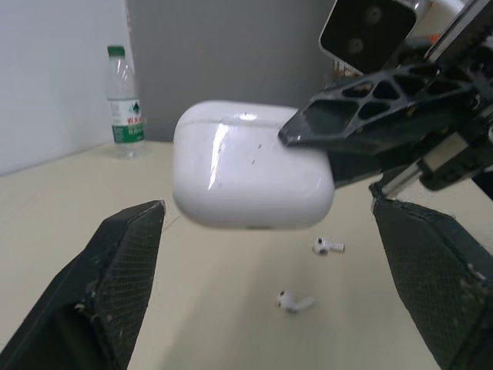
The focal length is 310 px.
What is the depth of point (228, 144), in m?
0.096
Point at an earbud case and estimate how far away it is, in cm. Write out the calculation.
Position in the image: (246, 177)
Opposite edges: (173, 164), (330, 166)
Size in pixels = √((330 − 173)² + (166 − 164)²) = 157 px
Real size ≈ 4.9 cm
Depth = focal length × real size ÷ size in pixels = 310 × 4.9 ÷ 157 = 9.7 cm
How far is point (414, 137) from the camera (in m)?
0.100
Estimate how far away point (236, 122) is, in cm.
10.1
